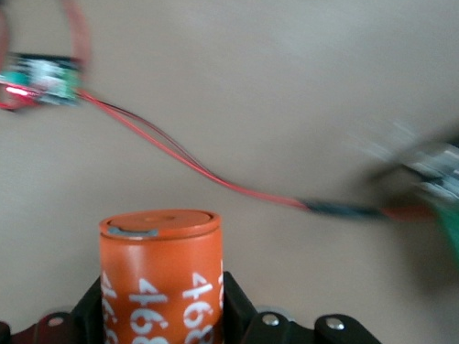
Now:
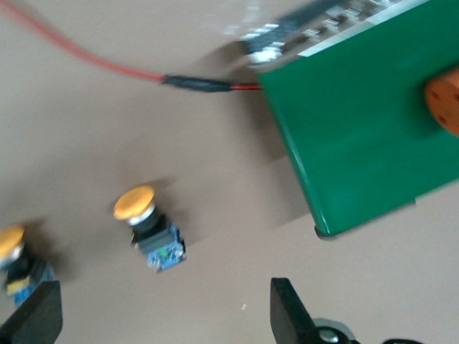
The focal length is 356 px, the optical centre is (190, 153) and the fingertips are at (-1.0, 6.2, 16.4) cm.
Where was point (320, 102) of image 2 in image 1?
out of view
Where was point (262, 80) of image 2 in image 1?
[444, 216]
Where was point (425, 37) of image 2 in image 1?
out of view
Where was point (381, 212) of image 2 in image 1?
out of view
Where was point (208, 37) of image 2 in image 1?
[346, 157]
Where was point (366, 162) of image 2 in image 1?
out of view
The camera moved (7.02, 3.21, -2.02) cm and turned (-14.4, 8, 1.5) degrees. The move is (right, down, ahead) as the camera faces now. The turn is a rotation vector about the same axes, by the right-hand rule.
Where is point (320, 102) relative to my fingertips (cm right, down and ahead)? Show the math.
Same point in image 1: out of view, so can't triangulate
Estimated depth ≈ 25.0 cm
Right of the camera = (x - centre x) * depth / focal length = (320 - 190) * 25.0 / 356 = 9.1 cm
Down from the camera = (y - centre y) * depth / focal length = (102 - 153) * 25.0 / 356 = -3.6 cm
Offset = (right, down, depth) - fingertips = (9.1, -3.6, 25.0) - (-1.0, 6.2, 16.4) = (10.1, -9.8, 8.6) cm
Would the fingertips close on that exact spot? no
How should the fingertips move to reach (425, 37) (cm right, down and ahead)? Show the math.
Same point in image 1: out of view, so can't triangulate
Estimated depth ≈ 23.8 cm
Right of the camera ≈ 15.9 cm
Down from the camera ≈ -7.8 cm
Offset = (right, down, depth) - fingertips = (15.9, -7.8, 23.8) - (-1.0, 6.2, 16.4) = (16.9, -14.0, 7.4) cm
Would the fingertips close on that exact spot? no
